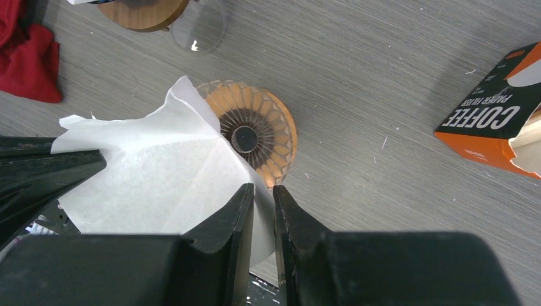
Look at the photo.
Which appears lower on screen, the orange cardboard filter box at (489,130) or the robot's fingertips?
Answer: The robot's fingertips.
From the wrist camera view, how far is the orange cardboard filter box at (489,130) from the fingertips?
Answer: 0.248 m.
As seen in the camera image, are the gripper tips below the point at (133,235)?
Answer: No.
